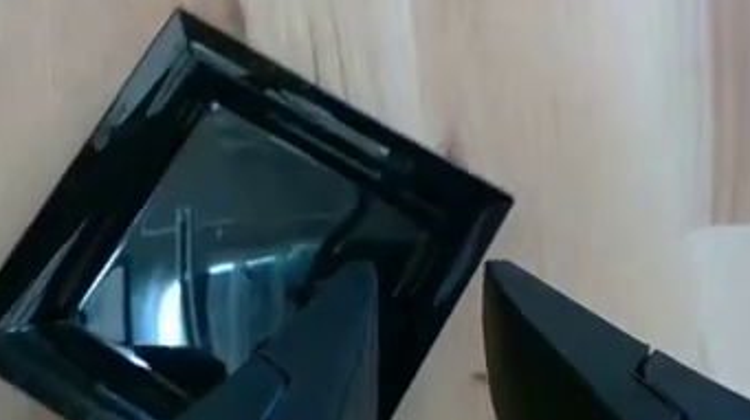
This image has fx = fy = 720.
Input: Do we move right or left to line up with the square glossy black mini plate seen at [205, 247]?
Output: left
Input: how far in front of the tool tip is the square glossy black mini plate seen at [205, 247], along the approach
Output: 0.013 metres
